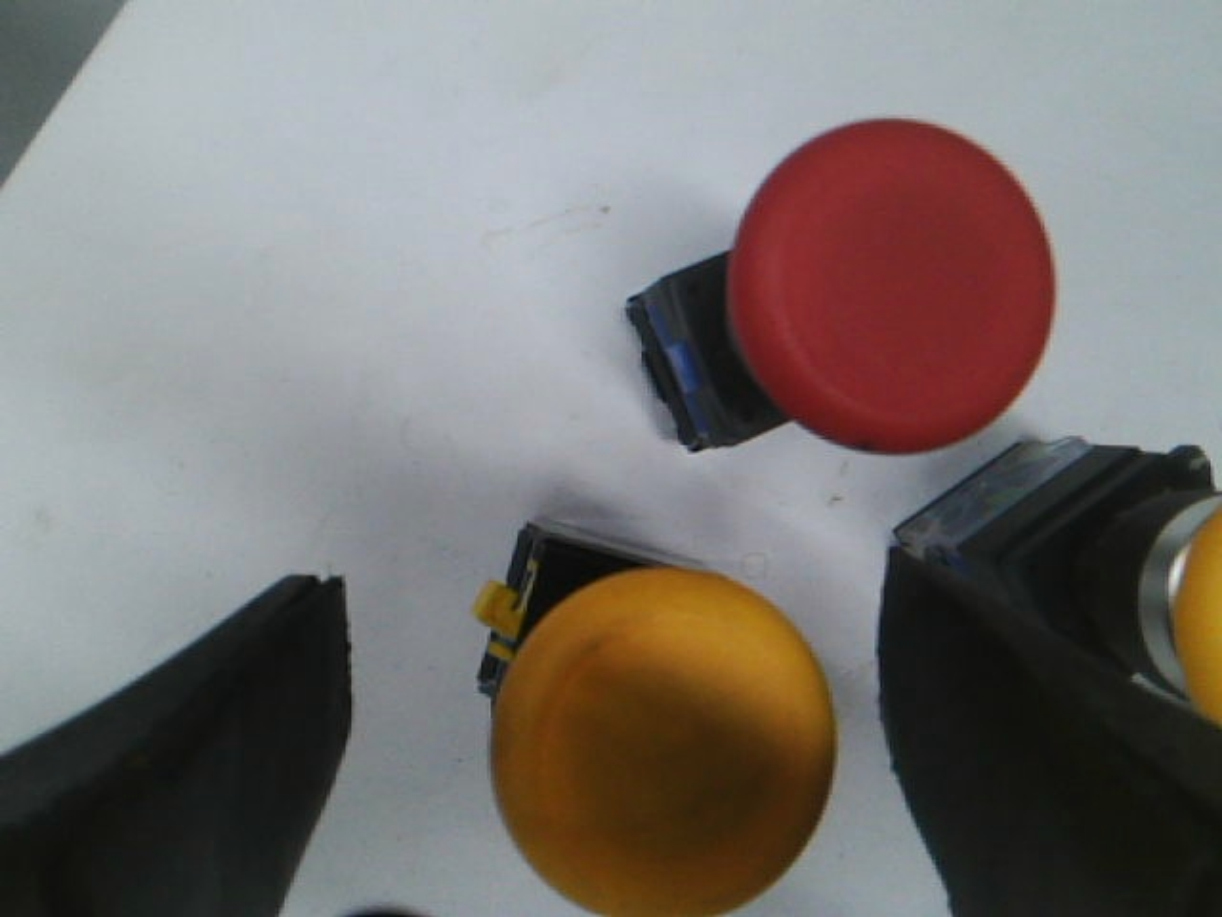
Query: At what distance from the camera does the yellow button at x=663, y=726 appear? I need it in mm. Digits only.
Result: 102
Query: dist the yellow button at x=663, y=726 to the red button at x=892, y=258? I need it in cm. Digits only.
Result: 5.8
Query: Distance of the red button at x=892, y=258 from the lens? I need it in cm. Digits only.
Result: 10.8
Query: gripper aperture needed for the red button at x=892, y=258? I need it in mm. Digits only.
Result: 38
